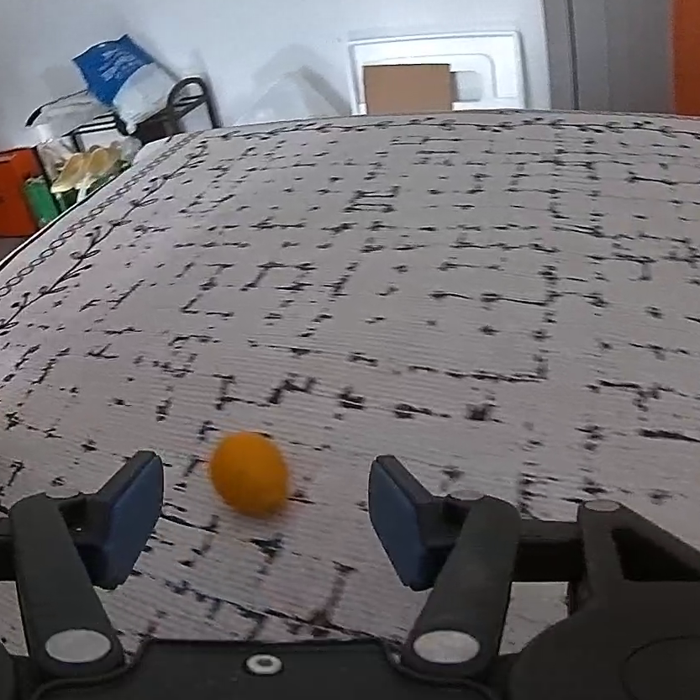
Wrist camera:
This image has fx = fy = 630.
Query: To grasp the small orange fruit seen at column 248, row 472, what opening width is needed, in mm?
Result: 24 millimeters, roughly.
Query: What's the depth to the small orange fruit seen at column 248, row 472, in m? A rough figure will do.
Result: Roughly 0.19 meters.
